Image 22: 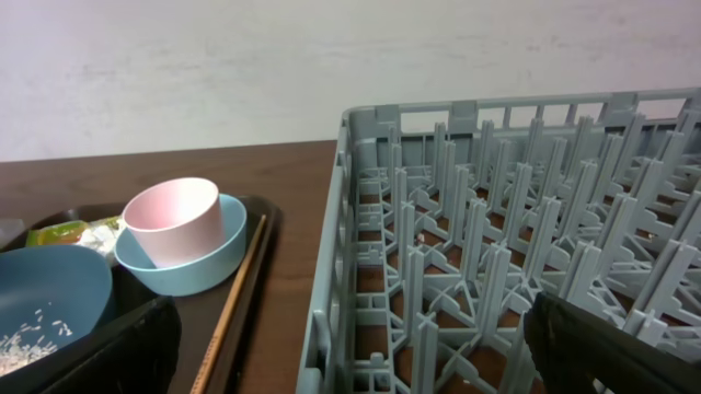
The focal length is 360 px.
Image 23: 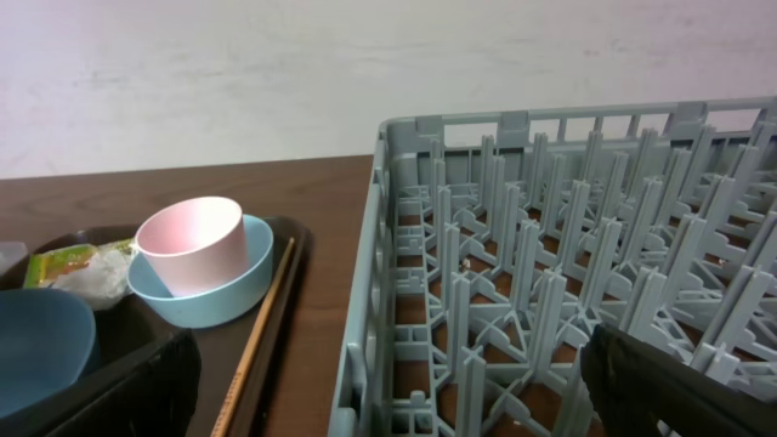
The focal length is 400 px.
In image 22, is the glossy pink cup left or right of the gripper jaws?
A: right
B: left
B
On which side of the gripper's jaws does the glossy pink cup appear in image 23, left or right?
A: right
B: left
B
